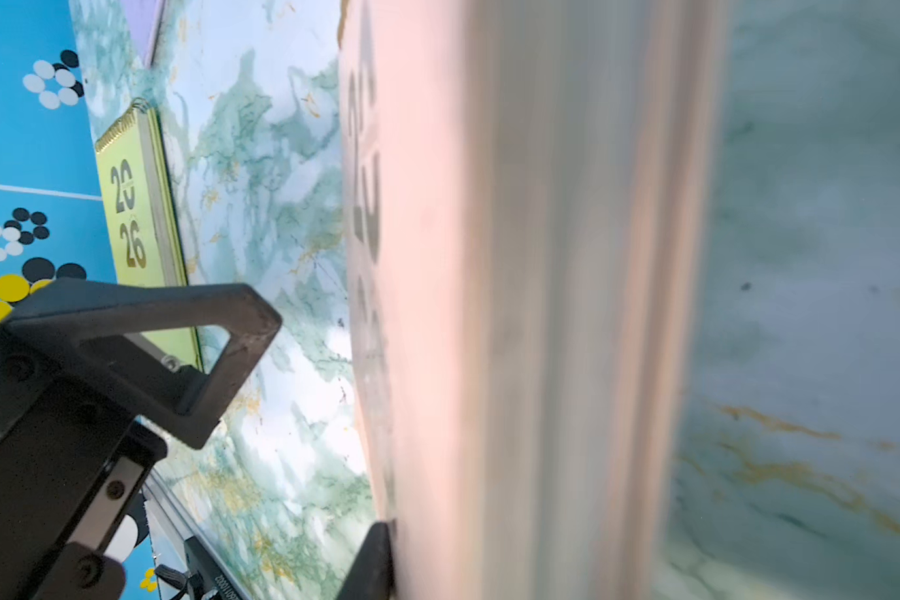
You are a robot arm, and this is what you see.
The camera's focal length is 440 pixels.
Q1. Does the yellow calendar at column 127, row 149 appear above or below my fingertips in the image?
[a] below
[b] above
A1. [b] above

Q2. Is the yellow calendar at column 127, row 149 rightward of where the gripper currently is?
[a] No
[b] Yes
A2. [a] No

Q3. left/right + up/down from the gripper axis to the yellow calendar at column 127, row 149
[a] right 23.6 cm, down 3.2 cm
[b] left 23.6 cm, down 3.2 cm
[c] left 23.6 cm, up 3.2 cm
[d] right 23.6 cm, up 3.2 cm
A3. [c] left 23.6 cm, up 3.2 cm

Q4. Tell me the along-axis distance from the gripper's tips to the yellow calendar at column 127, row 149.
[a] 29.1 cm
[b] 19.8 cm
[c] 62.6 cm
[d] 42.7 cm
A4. [a] 29.1 cm

